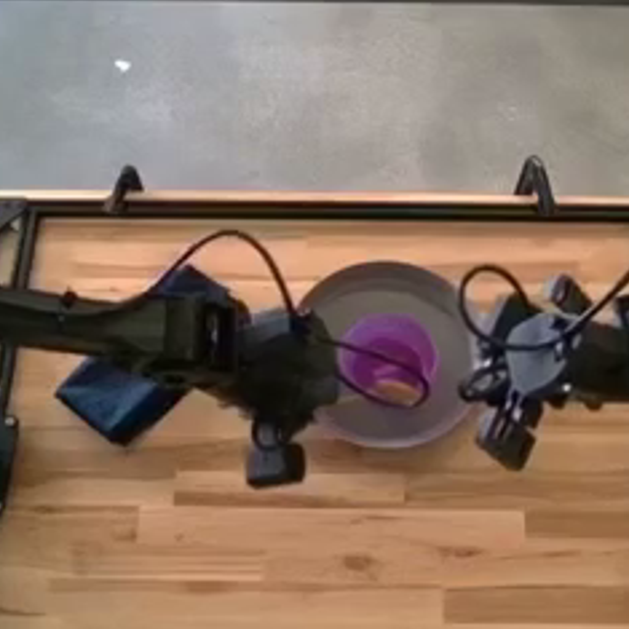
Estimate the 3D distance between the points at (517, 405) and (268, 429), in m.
0.255
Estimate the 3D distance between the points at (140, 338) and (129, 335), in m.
0.009
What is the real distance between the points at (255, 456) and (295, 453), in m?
0.043
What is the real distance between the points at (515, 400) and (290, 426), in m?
0.243
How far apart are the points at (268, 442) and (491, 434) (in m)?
0.237
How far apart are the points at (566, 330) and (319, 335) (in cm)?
24.0
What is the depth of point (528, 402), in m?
0.746
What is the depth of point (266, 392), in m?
0.818
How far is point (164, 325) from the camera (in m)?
0.727
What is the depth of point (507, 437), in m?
0.722
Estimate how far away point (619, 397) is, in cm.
67.1
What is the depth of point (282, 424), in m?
0.875
